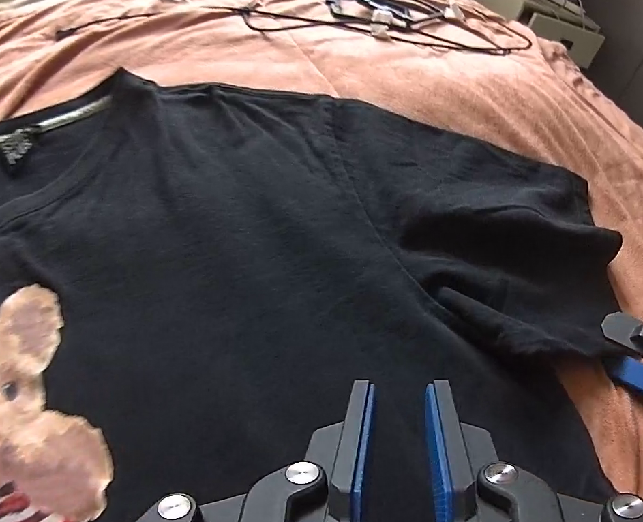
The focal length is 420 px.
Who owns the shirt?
I can't tell from the photo who owns it.

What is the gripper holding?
The gripper in front is open, with nothing between its jaws.

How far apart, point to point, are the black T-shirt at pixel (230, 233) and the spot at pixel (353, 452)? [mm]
about 160 millimeters

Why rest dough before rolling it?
Resting relaxes the gluten, so the dough rolls out without springing back.

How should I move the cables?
Gather the loops together and lift them gently, so they don't tangle or pull on the connectors.

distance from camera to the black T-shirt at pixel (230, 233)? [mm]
about 224 millimeters

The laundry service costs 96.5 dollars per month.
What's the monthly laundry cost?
96.5 dollars

